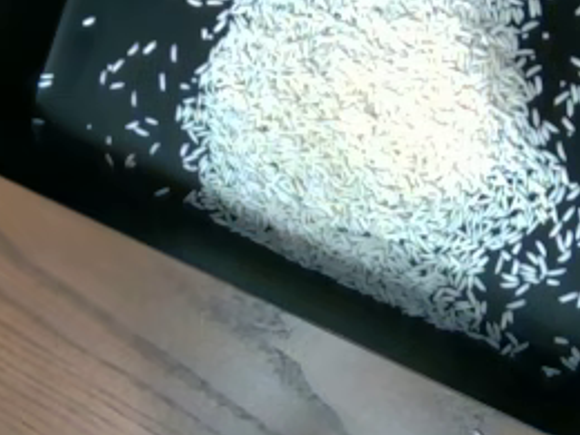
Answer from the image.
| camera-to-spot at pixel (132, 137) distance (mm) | 301 |
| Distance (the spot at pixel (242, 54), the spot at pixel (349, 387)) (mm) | 139 |
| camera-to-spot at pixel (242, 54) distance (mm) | 287 |
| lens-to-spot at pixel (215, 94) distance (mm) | 291 |
